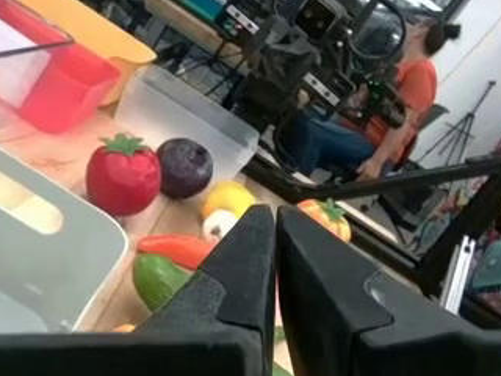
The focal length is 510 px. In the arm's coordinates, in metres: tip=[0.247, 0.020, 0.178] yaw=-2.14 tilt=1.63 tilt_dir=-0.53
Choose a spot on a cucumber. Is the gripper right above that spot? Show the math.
Cucumber: at (162, 278)
Spot straight below the gripper: below the image
Offset right in the image ≈ 0.028 m
Offset up in the image ≈ 0.210 m
Image right, in the arm's axes = (cos(yaw), sin(yaw)) = (cos(-2.14), sin(-2.14)) = (-0.539, -0.842)
Image up, in the arm's axes = (-sin(yaw), cos(yaw)) = (0.842, -0.539)
Move = offset right × image right + offset up × image up = 0.028 × (-0.539, -0.842) + 0.210 × (0.842, -0.539) = (0.162, -0.137) m
Target = tip + move = (0.247, 0.020) + (0.162, -0.137) = (0.409, -0.117) m
Distance to move = √(0.162² + (-0.137)²) = 0.212 m
Lined up (within 0.02 m)? 0.212 ≥ 0.02, so no
